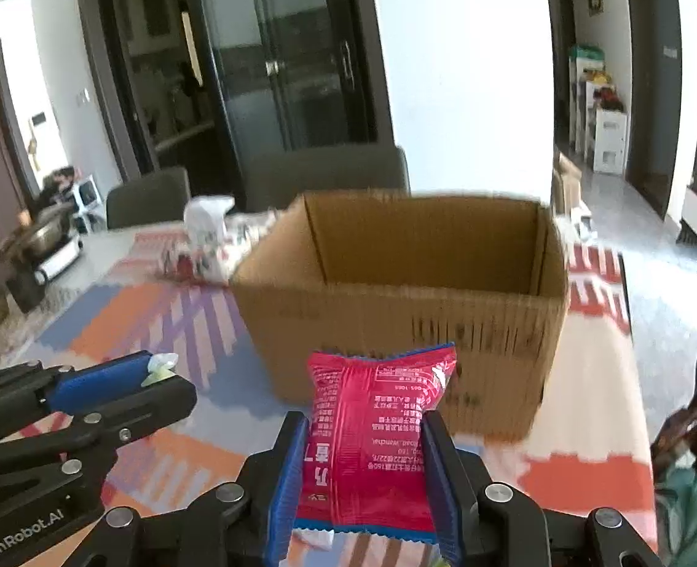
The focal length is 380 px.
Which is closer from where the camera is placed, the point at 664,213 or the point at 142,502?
the point at 142,502

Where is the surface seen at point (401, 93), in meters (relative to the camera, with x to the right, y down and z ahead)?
(0.181, -0.686, 1.236)

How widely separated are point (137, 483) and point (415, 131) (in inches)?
52.78

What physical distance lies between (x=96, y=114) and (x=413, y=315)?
7.425ft

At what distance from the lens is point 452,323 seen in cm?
21.6

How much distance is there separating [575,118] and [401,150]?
3.62 metres

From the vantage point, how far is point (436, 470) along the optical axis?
79mm

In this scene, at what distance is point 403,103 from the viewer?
1256 mm

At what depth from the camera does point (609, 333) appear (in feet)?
1.13

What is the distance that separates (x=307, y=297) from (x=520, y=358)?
14.1 centimetres

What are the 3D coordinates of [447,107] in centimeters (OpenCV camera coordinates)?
(34.2, -63.3, 122.0)

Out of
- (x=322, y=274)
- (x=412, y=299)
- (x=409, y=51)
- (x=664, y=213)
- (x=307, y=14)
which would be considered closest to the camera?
(x=412, y=299)

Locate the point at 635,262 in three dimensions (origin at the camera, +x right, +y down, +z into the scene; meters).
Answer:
(1.533, -0.154, 1.608)

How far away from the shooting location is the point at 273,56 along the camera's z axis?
138.4 centimetres

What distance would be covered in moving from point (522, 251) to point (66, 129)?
2.57m

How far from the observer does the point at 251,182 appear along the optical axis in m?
0.82

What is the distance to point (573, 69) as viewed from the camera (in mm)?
2951

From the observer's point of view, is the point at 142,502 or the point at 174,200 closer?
the point at 142,502

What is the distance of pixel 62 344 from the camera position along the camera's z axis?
51.6cm

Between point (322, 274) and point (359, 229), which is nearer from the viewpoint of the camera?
point (359, 229)

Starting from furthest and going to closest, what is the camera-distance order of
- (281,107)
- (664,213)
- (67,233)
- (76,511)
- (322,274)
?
1. (664,213)
2. (281,107)
3. (67,233)
4. (322,274)
5. (76,511)

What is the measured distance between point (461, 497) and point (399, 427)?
0.112 feet

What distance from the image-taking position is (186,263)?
1.847 feet
